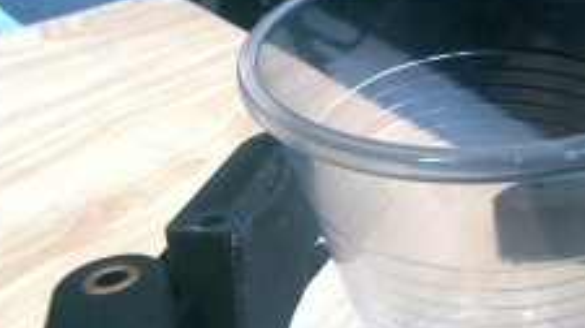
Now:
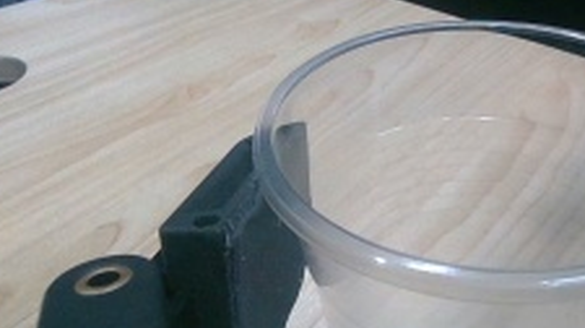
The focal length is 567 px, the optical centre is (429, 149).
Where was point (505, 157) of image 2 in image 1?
out of view
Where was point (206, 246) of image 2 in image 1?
on the gripper
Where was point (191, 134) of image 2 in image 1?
hidden
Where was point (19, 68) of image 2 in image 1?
out of view
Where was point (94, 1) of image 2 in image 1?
[10, 59]
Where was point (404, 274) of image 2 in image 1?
moved
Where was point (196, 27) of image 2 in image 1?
[122, 110]
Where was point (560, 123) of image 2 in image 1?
out of view
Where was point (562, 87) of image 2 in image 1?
out of view
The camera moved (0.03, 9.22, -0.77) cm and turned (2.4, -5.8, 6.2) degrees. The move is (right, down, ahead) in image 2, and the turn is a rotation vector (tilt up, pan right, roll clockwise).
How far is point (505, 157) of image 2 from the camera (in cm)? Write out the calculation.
Same point in image 1: out of view, so can't triangulate
Depth ≈ 10.7 cm
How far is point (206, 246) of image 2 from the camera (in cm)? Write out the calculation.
Same point in image 1: it moves with the camera, so can't triangulate
Depth ≈ 6.7 cm
